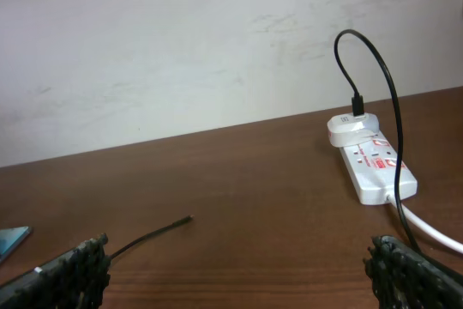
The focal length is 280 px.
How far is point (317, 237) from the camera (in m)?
0.310
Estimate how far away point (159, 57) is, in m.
0.579
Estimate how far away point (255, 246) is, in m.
0.320
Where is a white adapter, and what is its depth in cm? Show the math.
Location: (351, 130)
Edge pixels: (328, 133), (378, 124)
Span in the image = sqrt((378 - 328)^2 + (133 - 124)^2) = 51 px
Actual span ≈ 7.2 cm
Distance = focal length * actual span / span in the image = 280 * 7.2 / 51 = 39.5 cm
